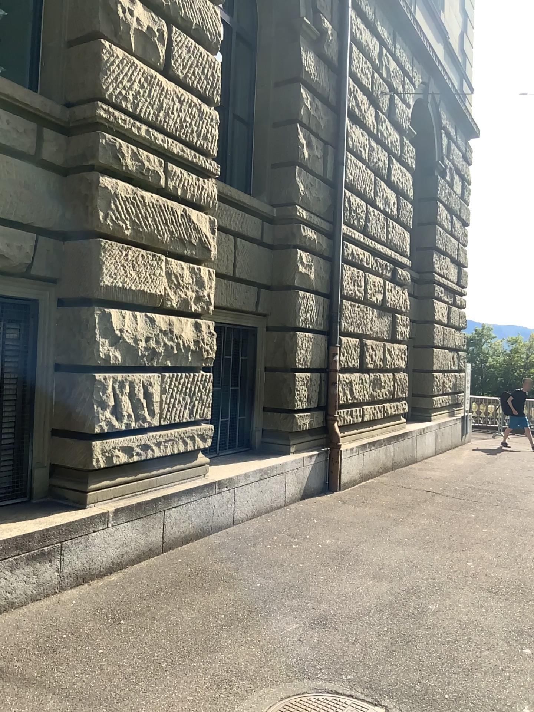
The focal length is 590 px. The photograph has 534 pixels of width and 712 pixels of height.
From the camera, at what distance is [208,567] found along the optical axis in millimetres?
4629

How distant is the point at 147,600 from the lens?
3938 mm

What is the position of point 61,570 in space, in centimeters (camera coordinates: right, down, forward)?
(-138, 150, 401)

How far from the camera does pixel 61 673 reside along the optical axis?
119 inches

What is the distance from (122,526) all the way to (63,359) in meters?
1.36

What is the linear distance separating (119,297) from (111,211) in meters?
0.67

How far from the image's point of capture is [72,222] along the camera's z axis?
4.63 metres

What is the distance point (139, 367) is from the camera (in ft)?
16.1

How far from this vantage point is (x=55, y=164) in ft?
15.0

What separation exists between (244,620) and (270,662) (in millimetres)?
497

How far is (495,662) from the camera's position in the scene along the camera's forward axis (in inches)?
137

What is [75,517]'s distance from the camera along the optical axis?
4.15 metres

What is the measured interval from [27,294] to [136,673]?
2.67 meters

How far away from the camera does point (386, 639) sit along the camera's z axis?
3666 mm

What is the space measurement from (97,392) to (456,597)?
10.1 ft

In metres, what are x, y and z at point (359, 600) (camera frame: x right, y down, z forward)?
(0.66, 1.80, 4.24)

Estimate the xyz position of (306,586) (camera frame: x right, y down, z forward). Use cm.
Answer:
(30, 177, 442)
